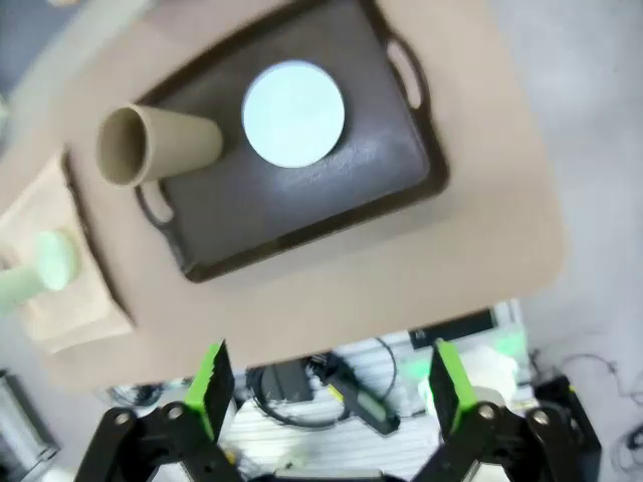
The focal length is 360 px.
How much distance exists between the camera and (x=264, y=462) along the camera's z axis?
2.733 feet

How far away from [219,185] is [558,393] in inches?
59.69

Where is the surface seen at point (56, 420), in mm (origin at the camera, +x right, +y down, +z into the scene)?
(-2467, 1593, 2473)

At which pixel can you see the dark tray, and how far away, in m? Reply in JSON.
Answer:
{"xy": [332, 201], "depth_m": 0.450}

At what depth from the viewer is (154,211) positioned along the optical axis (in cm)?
52.3

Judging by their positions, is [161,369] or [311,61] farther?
[161,369]

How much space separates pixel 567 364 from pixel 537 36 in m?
1.349

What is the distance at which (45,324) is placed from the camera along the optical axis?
670 mm

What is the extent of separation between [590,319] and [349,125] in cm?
143.5

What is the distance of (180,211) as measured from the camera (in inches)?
19.94

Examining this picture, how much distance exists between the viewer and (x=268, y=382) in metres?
0.722

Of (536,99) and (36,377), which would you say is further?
(36,377)

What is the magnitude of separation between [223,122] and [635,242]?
1.555m

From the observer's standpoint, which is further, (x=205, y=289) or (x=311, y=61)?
(x=205, y=289)

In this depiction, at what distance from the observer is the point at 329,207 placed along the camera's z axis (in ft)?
1.485

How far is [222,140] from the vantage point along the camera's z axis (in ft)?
1.513

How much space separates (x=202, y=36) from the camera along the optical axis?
1.411 ft

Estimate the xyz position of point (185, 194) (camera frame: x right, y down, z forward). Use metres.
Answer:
(-0.197, -0.078, 0.497)
